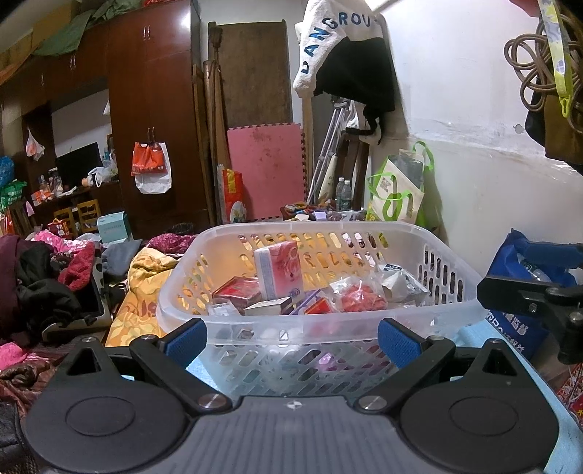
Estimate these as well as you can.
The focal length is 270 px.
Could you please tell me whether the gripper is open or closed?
The gripper is open.
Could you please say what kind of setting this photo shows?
A cluttered indoor room.
Would the red box at 237,292 be more than 60 cm from the camera in this shot? Yes or no?
no
If I'm looking through this camera, how far away is the surface at 150,142?
roughly 188.0 cm
In terms of distance from the camera, by what margin does the white wall at 474,109 exceed the pink rose-print box at 279,268?
roughly 33.2 cm
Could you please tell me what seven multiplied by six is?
Seven multiplied by six is forty-two.
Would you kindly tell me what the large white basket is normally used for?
It is normally used for holding and carrying things such as laundry or household items.
the depth at the yellow quilt at 146,292?
roughly 90.3 cm
